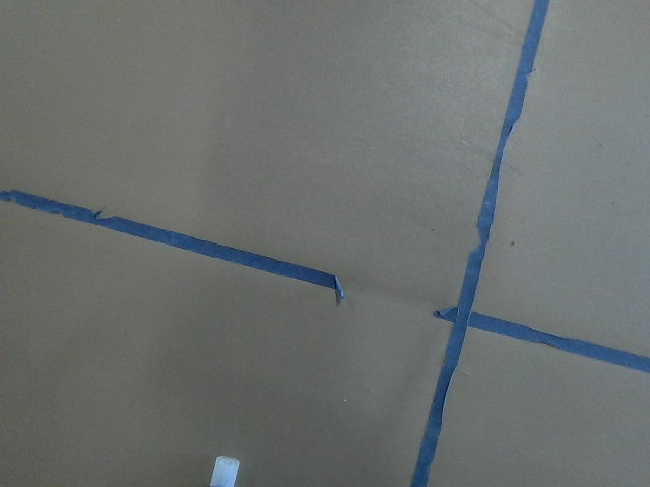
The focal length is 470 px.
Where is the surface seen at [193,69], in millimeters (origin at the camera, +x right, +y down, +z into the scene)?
(-98, -127, 345)

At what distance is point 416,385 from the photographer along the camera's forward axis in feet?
1.05

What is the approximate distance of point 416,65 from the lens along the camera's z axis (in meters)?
0.34

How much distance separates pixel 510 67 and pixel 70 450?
16.23 inches

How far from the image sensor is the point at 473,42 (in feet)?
1.10

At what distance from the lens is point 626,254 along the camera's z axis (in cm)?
32.0

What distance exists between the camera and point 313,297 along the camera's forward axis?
0.33m

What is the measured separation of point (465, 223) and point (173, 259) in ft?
0.68

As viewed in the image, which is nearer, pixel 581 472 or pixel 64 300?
pixel 581 472

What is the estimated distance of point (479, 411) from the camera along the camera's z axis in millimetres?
317

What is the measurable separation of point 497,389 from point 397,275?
0.10m

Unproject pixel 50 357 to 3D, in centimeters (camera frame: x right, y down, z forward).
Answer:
(-19.7, 8.3, 33.4)

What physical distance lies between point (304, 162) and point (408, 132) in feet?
0.25

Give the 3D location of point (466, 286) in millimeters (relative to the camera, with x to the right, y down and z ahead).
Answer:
(97, 31, 324)

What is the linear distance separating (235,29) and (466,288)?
25.1cm

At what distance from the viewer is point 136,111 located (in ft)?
1.13

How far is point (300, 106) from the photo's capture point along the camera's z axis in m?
0.34

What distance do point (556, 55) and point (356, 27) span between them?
0.14 m

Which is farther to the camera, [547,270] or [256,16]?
[256,16]

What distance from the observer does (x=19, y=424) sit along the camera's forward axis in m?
0.33

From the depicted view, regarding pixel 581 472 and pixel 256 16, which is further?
pixel 256 16
